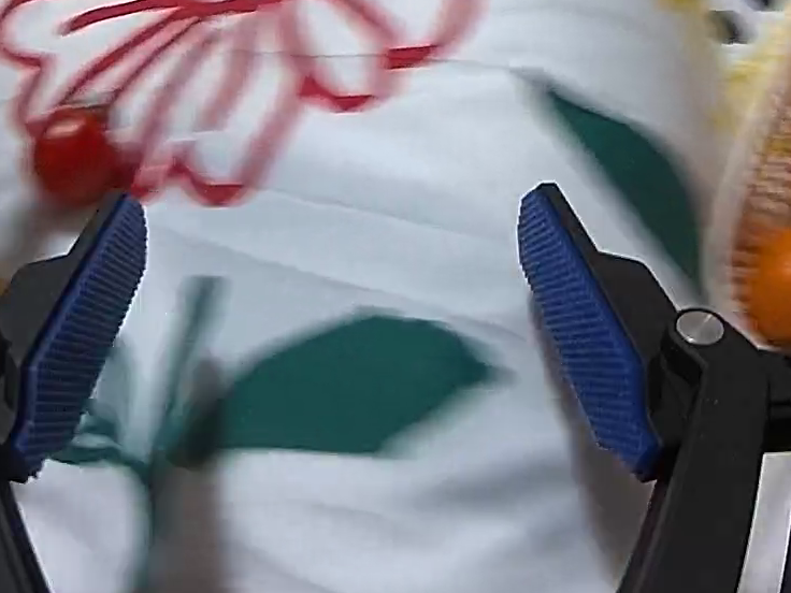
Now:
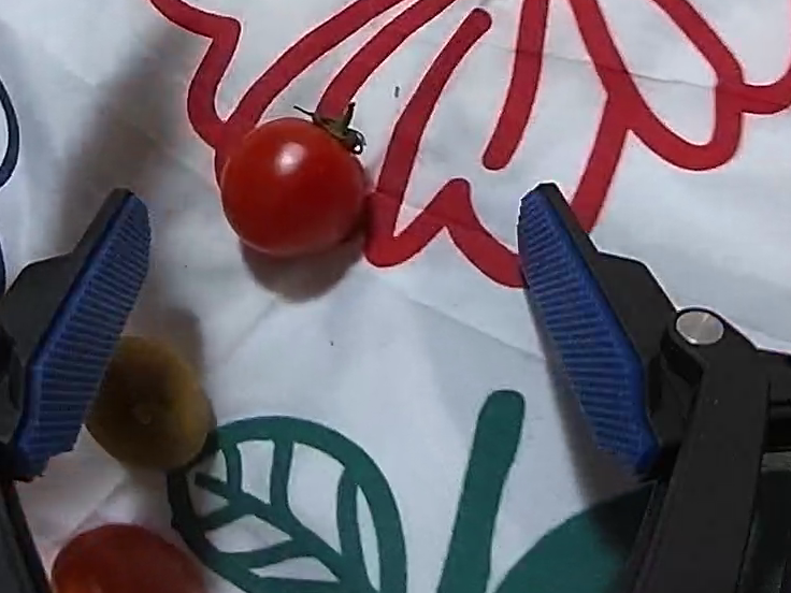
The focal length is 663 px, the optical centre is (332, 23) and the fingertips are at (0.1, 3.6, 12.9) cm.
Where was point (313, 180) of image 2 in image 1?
[80, 143]
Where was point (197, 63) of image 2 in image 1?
[22, 86]
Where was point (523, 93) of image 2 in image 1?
[236, 79]
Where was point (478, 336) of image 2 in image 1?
[193, 242]
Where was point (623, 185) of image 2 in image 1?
[300, 130]
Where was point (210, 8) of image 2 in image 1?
[33, 49]
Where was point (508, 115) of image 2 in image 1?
[224, 95]
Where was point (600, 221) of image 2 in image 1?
[279, 155]
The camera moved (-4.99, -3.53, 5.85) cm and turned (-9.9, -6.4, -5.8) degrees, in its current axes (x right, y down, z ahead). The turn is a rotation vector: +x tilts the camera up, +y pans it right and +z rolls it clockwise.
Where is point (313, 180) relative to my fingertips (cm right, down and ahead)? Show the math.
In image 1: (80, 143)
Lens distortion: large, but it mostly cancels out here
Without the rotation = (80, 143) rotated by (9.9, 6.4, 5.8) degrees = (160, 4)
Parallax in y = 4 − 180 = -176 px
Pixels from centre = 4 − 23 = -19 px
Depth = (focal length × move down − pixels from centre × move ahead) ÷ parallax = (663 × (-3.53) − (-19) × 5.85) ÷ (-176) = (-2340.39 − (-111.15)) ÷ (-176) = -2229.24 ÷ (-176) = 12.7 cm
Right of the camera = (x − centre x) × depth ÷ focal length = (313 − 332) × 12.7 ÷ 663 = -0.4 cm
Down from the camera = (y − centre y) × depth ÷ focal length = (180 − 23) × 12.7 ÷ 663 = 3.0 cm
From the fingertips = (right, down, depth) − fingertips = (-0.4, 3.0, 12.7) − (0.1, 3.6, 12.9) = (-0.5, -0.6, -0.2) cm
Would closing now pinch that exact spot? yes
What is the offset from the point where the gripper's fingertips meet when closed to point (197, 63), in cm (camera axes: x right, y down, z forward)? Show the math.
In image 1: (22, 86)
Lens distortion: large, but it mostly cancels out here
Without the rotation = (22, 86) rotated by (9.9, 6.4, 5.8) degrees = (109, -56)
Parallax in y = -56 − 63 = -119 px
Pixels from centre = -56 − 23 = -79 px
Depth = (focal length × move down − pixels from centre × move ahead) ÷ parallax = (663 × (-3.53) − (-79) × 5.85) ÷ (-119) = (-2340.39 − (-462.15)) ÷ (-119) = -1878.24 ÷ (-119) = 15.8 cm
Right of the camera = (x − centre x) × depth ÷ focal length = (197 − 332) × 15.8 ÷ 663 = -3.2 cm
Down from the camera = (y − centre y) × depth ÷ focal length = (63 − 23) × 15.8 ÷ 663 = 1.0 cm
From the fingertips = (right, down, depth) − fingertips = (-3.2, 1.0, 15.8) − (0.1, 3.6, 12.9) = (-3.3, -2.6, 2.9) cm
Would closing now pinch that exact spot? no
